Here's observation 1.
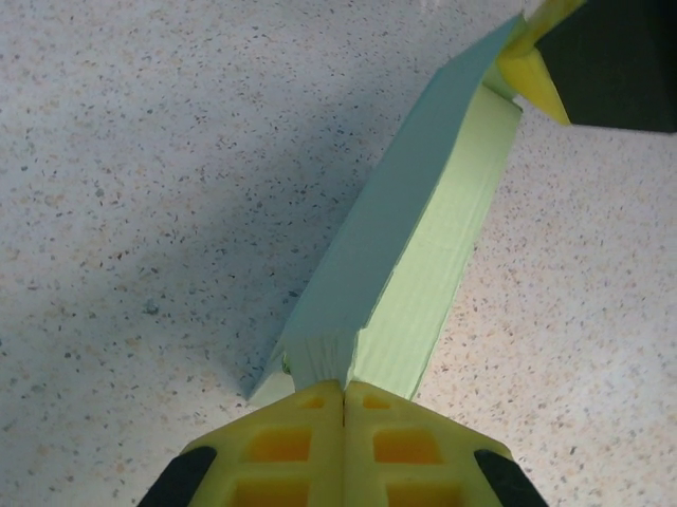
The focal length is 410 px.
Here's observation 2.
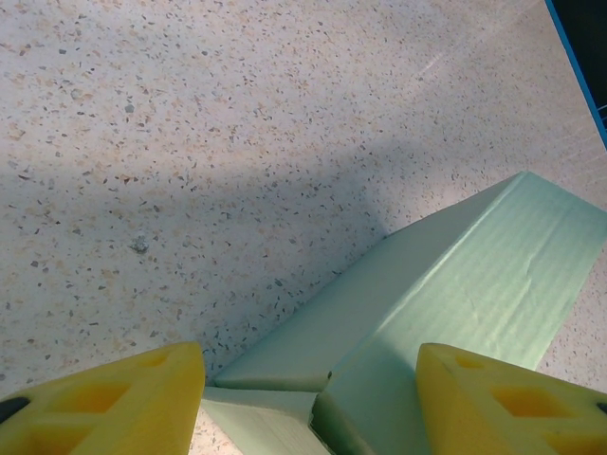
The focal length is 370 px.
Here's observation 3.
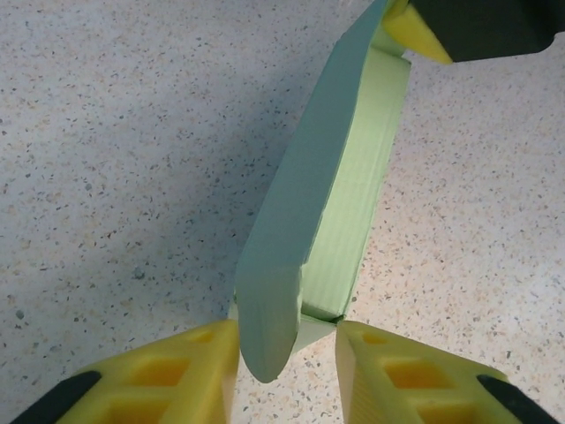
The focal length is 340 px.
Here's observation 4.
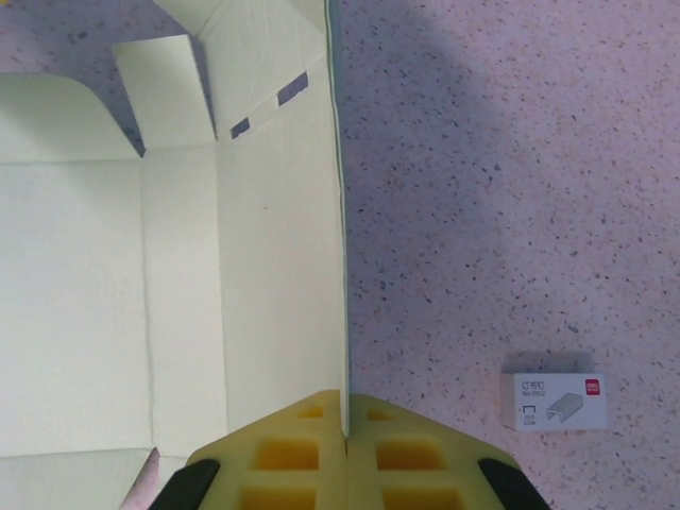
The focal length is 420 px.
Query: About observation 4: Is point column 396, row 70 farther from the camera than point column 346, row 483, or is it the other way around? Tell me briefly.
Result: Point column 396, row 70 lies farther out.
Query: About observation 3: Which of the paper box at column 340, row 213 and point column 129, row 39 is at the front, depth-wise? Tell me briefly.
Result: The closer one is the paper box at column 340, row 213.
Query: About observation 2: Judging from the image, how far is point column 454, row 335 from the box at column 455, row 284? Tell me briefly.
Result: About 1.7 cm apart.
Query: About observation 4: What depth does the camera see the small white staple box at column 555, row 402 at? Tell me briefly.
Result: About 22.4 cm from the camera.
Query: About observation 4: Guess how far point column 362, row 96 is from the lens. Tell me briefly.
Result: About 25.5 cm.
